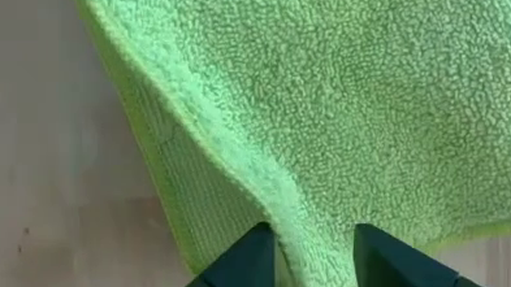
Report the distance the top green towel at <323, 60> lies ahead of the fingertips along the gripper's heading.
Close to 49 mm.
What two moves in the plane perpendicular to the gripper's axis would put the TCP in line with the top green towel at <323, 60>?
The gripper should go 2 mm to the right and 40 mm up.
